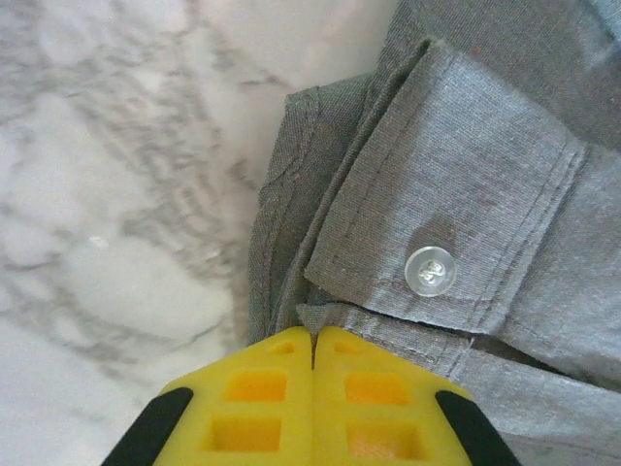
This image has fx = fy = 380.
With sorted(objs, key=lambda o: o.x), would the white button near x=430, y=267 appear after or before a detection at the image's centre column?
after
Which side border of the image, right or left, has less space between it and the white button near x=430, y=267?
right
